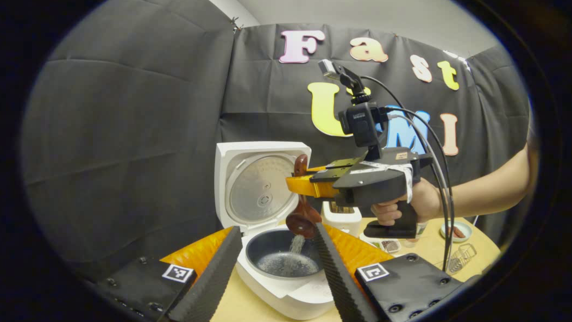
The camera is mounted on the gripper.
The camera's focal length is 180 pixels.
Query: At what distance from the camera does the spot at (250,26) appear? A rough figure will do.
Result: The camera sees the spot at (250,26) at a depth of 0.92 m.
Query: Which sits further from the lens, the spot at (245,200) or the spot at (272,85)?
Result: Comparing the spot at (272,85) with the spot at (245,200), the object at greater depth is the spot at (272,85).
Query: Distance of the spot at (143,111) from the lens? A rough figure will do.
Result: From the look of it, the spot at (143,111) is 0.51 m from the camera.
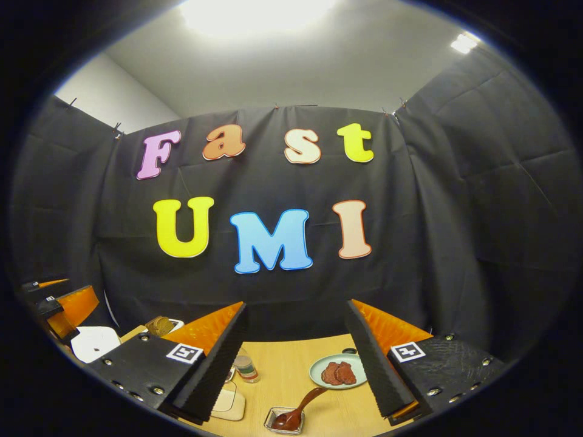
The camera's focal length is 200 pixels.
Query: At what distance from the camera does the spot at (364,197) appear? A rough figure will do.
Result: The camera sees the spot at (364,197) at a depth of 0.96 m.
Query: Which sits further from the lens, the spot at (266,315) or the spot at (184,124)?
Result: Comparing the spot at (184,124) with the spot at (266,315), the object at greater depth is the spot at (184,124).
Query: Distance of the spot at (320,238) from the lens? A rough figure will do.
Result: From the look of it, the spot at (320,238) is 0.89 m from the camera.
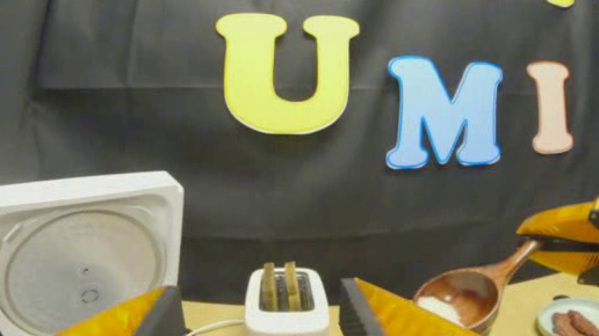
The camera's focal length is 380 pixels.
Query: At what distance from the camera does the spot at (377,109) appear? A rough figure will do.
Result: The camera sees the spot at (377,109) at a depth of 0.93 m.
Query: Distance of the spot at (65,52) from the lens? A rough figure will do.
Result: From the look of it, the spot at (65,52) is 0.82 m from the camera.
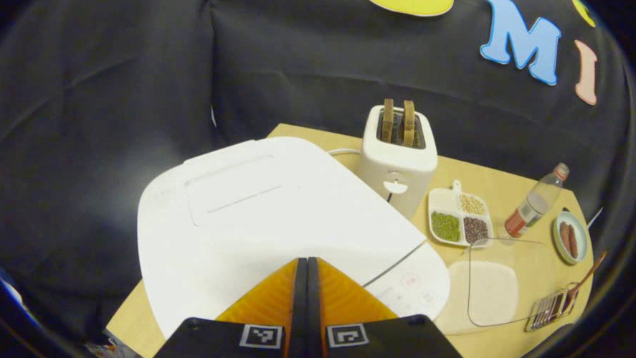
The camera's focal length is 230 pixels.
Query: At what distance from the camera does the spot at (466,37) appear? A rough figure will do.
Result: The camera sees the spot at (466,37) at a depth of 0.46 m.
Query: Distance of the spot at (443,13) from the lens? A rough figure will do.
Result: From the look of it, the spot at (443,13) is 0.43 m from the camera.
